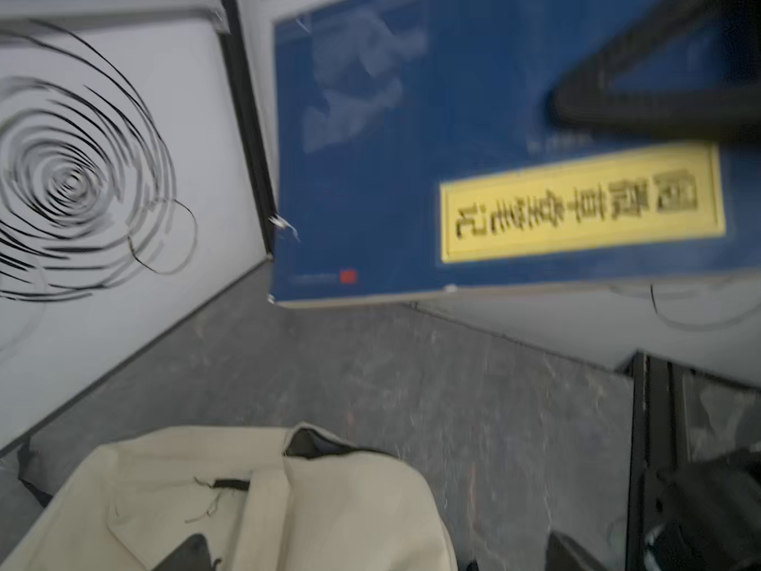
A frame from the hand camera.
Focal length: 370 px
jaw alignment to the book: right 2 cm, then up 7 cm
fingers to the book forward along the approach axis: 9 cm
